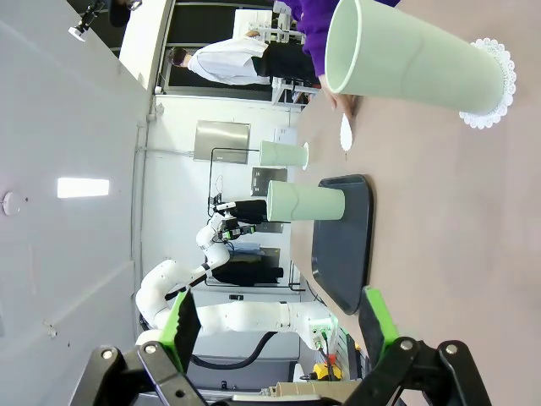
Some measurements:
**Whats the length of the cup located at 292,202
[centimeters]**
16.4

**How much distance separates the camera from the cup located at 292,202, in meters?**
0.610

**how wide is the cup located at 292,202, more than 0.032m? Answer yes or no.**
yes

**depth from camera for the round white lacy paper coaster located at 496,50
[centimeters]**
21.1

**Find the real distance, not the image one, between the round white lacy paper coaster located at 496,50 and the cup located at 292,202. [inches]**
18.1

